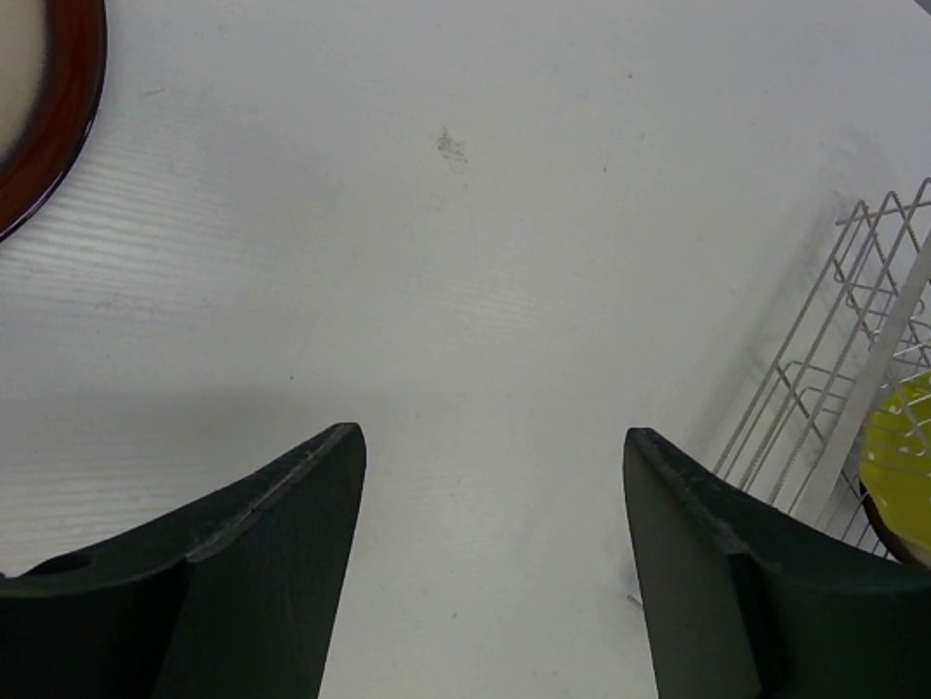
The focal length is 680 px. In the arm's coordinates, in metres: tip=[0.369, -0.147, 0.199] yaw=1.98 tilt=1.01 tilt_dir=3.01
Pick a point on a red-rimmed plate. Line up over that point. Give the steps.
Red-rimmed plate: at (37, 7)
Where the gripper would land: (240, 379)
Error right in the image: about -0.068 m
Error up in the image: about 0.131 m
Image right, in the arm's axes = (cos(yaw), sin(yaw)) = (cos(1.98), sin(1.98)) = (-0.398, 0.917)
Image up, in the arm's axes = (-sin(yaw), cos(yaw)) = (-0.917, -0.398)
Move = error right * image right + error up * image up = -0.068 * (-0.398, 0.917) + 0.131 * (-0.917, -0.398) = (-0.093, -0.114) m
Goal = tip + move = (0.369, -0.147) + (-0.093, -0.114) = (0.276, -0.261) m
Length of the move = sqrt((-0.093)^2 + (-0.114)^2) = 0.147 m
Lined up before moving (within 0.02 m)? 0.147 >= 0.02, so no
